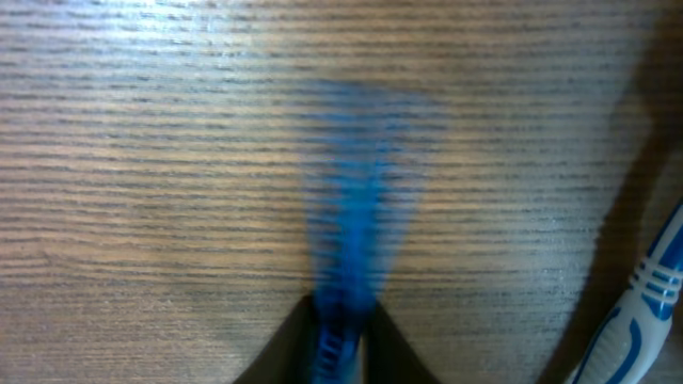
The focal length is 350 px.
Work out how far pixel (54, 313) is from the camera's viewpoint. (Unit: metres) 0.103 metres.
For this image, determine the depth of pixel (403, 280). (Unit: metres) 0.094 metres.
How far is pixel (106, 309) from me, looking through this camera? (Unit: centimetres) 10.1 centimetres.
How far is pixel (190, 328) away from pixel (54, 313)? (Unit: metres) 0.040 metres.
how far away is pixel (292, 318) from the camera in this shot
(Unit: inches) 3.1 inches.
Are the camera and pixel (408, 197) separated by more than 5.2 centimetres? Yes.
